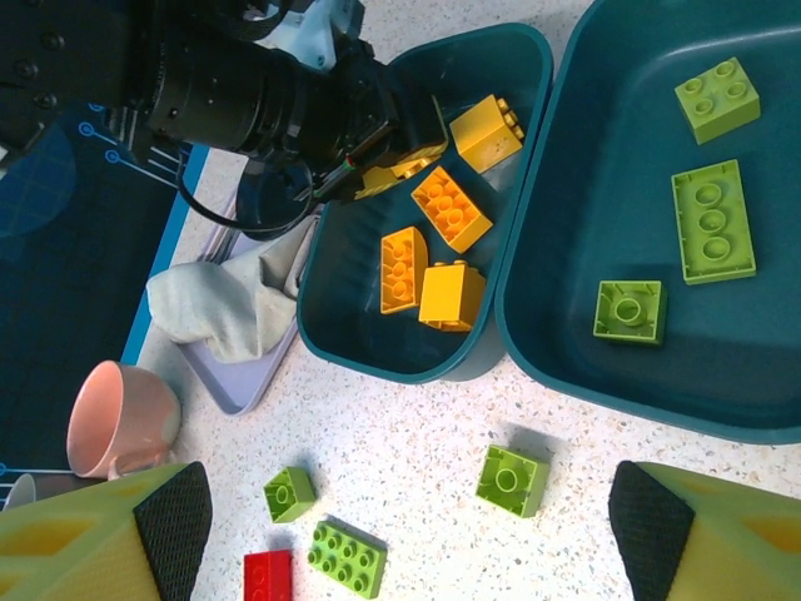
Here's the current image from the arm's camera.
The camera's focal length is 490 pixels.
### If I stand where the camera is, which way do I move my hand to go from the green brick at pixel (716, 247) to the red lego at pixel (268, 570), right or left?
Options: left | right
left

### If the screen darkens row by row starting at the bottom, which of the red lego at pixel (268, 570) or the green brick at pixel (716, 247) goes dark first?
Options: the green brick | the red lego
the red lego

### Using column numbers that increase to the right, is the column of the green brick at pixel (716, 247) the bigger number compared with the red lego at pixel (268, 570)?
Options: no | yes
yes

